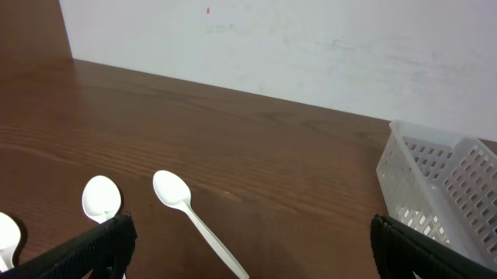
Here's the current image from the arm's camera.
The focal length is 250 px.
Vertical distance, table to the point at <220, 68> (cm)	4.6
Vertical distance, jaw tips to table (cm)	16.2
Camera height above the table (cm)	24.2
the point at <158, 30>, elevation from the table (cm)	10.7
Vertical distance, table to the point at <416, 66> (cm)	13.3
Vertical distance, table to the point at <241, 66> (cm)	6.1
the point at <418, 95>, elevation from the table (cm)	7.4
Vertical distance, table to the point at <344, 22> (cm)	18.9
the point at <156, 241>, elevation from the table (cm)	0.0
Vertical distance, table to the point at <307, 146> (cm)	0.0
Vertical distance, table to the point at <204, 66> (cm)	4.4
